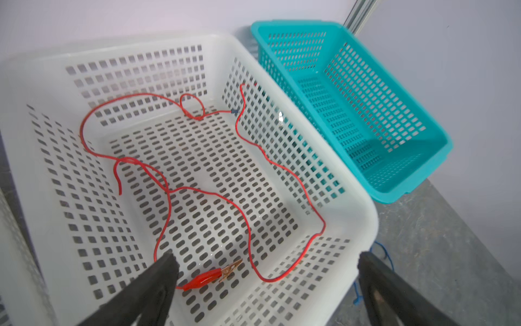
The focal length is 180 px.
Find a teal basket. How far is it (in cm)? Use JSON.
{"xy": [388, 139], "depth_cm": 40.4}
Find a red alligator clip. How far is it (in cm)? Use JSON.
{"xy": [207, 277], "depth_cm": 21.2}
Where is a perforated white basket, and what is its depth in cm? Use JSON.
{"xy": [95, 230], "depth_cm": 16.1}
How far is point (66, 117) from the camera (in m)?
0.216
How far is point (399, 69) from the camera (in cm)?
46.0
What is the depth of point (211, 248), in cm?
23.7
